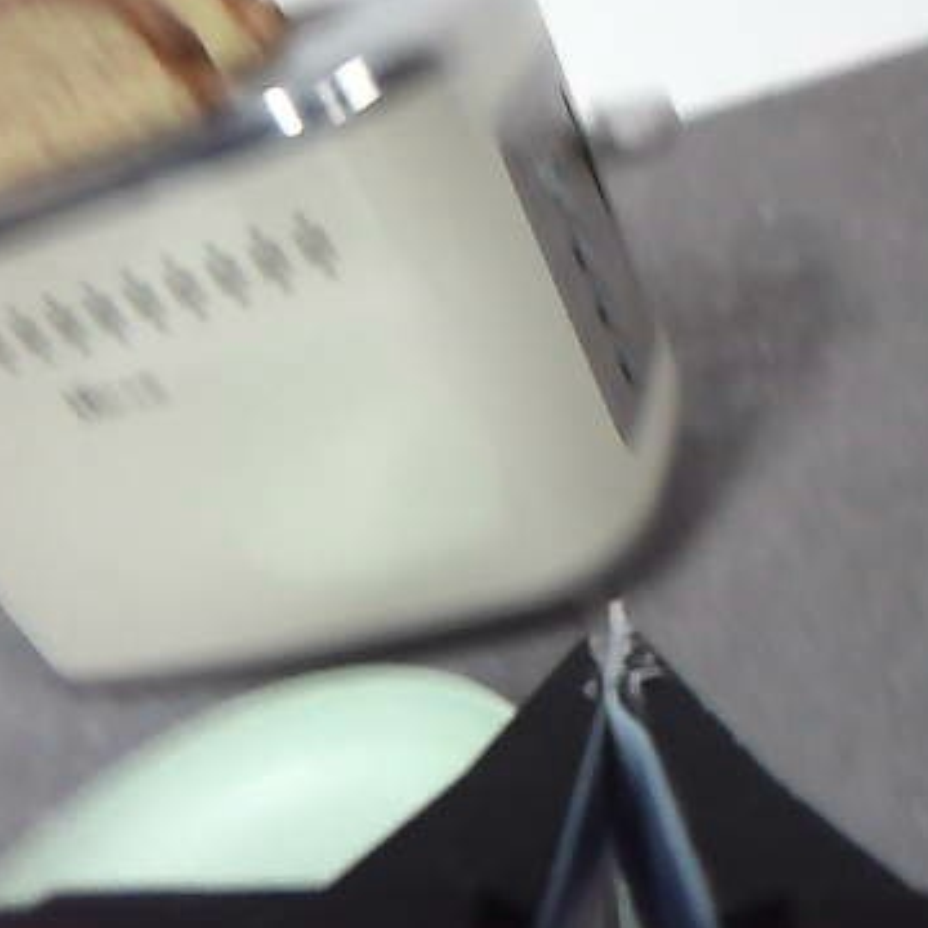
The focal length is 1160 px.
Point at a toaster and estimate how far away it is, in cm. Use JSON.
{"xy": [310, 375], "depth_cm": 32.5}
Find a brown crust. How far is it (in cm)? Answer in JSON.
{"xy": [176, 47], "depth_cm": 30.2}
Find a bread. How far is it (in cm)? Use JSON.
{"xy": [34, 78], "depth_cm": 30.4}
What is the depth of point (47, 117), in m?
0.310
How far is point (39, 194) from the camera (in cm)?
31.1
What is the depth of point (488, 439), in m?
0.338
